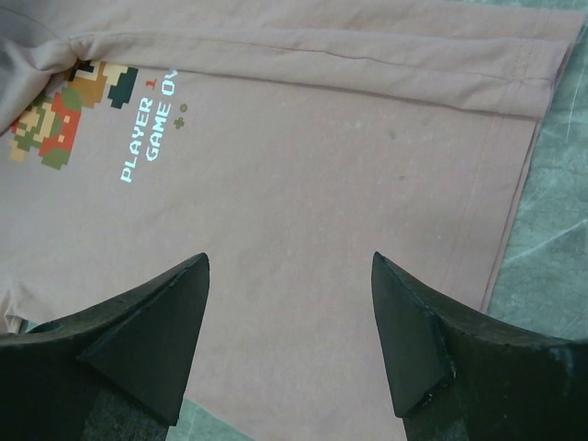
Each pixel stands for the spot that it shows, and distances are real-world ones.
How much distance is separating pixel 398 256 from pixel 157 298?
190 mm

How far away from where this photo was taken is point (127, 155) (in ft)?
1.091

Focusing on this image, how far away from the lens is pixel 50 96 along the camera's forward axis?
1.207ft

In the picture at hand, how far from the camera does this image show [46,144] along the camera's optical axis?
0.365 metres

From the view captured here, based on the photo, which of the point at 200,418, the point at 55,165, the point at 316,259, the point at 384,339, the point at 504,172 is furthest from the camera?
the point at 55,165

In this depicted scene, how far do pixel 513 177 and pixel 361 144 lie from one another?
103mm

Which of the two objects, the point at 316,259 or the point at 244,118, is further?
the point at 244,118

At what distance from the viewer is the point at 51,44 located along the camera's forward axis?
353mm

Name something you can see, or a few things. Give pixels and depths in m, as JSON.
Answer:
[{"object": "stitched bottom hem", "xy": [510, 184], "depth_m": 0.235}]

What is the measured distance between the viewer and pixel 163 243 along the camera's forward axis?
314mm

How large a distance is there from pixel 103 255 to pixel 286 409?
0.214 meters

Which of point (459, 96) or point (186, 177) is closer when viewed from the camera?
point (459, 96)

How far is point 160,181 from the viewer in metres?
0.319

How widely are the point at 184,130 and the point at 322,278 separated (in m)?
0.176

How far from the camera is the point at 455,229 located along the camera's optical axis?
0.245m

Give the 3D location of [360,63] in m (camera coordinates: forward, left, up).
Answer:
(0.268, -0.044, 0.115)

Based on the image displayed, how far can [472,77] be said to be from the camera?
0.241 m

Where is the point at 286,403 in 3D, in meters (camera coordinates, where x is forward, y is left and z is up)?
(0.272, 0.011, -0.140)
